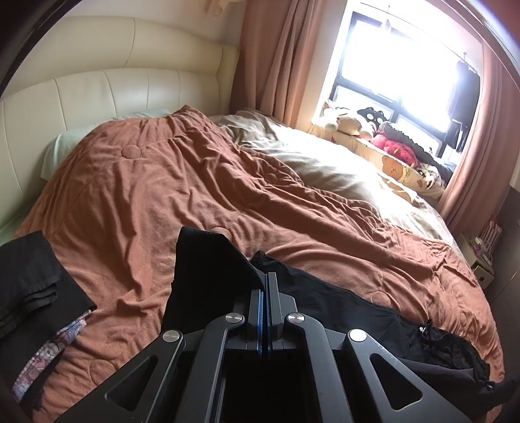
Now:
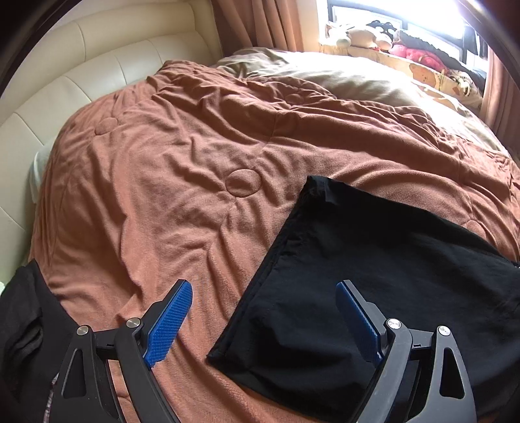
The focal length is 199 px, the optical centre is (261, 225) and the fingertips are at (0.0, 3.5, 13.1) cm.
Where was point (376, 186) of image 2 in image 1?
[306, 259]
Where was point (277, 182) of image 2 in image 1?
[242, 242]
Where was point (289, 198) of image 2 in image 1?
[248, 255]
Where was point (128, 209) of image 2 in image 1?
[138, 228]
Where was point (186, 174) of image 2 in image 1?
[182, 218]
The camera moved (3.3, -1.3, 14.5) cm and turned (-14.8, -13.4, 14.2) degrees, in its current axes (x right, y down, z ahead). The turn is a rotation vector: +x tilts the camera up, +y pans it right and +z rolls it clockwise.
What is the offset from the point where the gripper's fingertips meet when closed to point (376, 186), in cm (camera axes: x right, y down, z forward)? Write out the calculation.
Same point in image 1: (306, 259)
Lens distortion: too large to triangulate
Estimated depth ≈ 24.3 cm
Right of the camera ≈ 16.1 cm
Down from the camera ≈ -5.5 cm
Offset = (right, down, depth) − fingertips = (16.1, -5.5, 24.3) − (0.0, 3.5, 13.1) = (16.1, -9.0, 11.2) cm
Is that point where the fingertips would close? no
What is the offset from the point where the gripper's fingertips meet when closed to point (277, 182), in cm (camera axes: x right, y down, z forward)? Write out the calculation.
Same point in image 1: (242, 242)
Lens distortion: small
Corrected for the turn = (242, 242) rotated by (14.8, 13.4, -14.2) degrees = (287, 189)
Parallax in x = 287 − 277 = 10 px
Pixels from centre = 287 − 261 = 26 px
Depth = (focal length × move right − pixels from centre × move ahead) ÷ parallax = (199 × 3.3 − 26 × 14.5) ÷ 10 = (656.7 − 377) ÷ 10 = 279.7 ÷ 10 = 28.0 cm
Right of the camera ≈ 2.2 cm
Down from the camera ≈ -6.2 cm
Offset = (right, down, depth) − fingertips = (2.2, -6.2, 28.0) − (0.0, 3.5, 13.1) = (2.2, -9.7, 14.9) cm
Is that point where the fingertips would close? no
